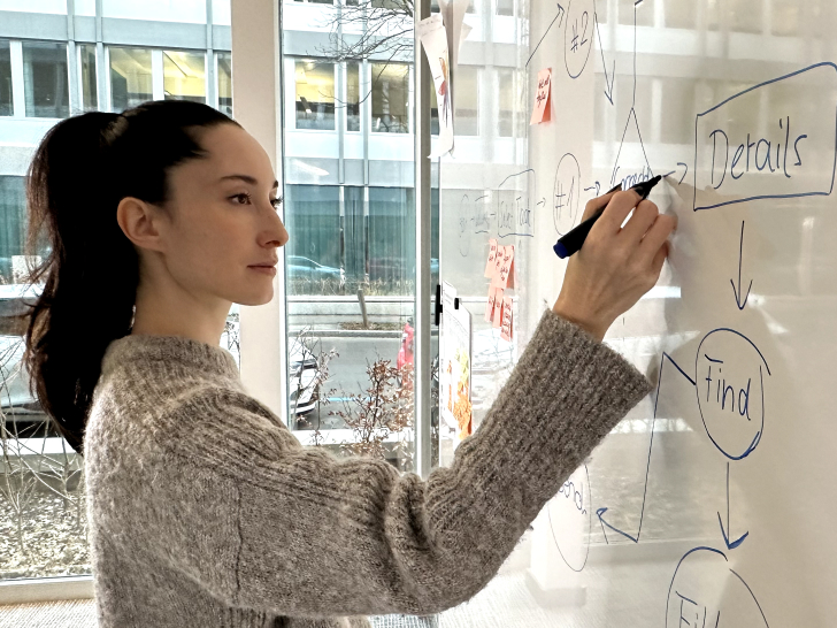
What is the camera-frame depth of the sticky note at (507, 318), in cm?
120.0
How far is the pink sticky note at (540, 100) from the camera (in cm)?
96.2
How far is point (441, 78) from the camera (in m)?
1.753
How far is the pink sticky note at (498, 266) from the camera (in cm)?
123.9
